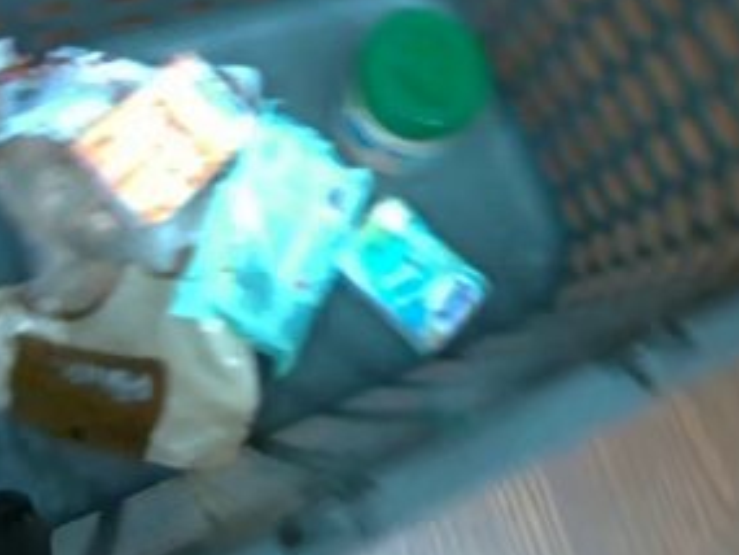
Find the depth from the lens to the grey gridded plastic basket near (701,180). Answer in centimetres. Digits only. 40.2
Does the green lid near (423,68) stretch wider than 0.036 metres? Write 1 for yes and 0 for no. 1
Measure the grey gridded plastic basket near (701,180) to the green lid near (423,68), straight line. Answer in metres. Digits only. 0.150
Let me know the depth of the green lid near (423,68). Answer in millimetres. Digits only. 431
